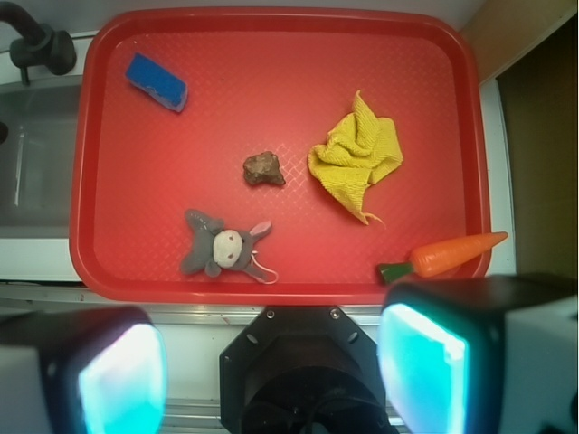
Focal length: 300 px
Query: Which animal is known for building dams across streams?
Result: The beaver is known for building dams across streams.
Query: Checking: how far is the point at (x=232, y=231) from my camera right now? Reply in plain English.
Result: The depth is 26.0 cm.
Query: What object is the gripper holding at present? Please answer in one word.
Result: Nothing
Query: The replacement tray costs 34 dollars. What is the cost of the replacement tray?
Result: 34 dollars
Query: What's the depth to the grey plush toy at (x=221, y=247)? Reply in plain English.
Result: 25.4 cm, roughly.
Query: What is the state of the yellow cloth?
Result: The yellow cloth is crumpled.
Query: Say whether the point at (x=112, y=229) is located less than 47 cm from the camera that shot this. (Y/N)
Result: Y
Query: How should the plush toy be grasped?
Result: Gently, around its body
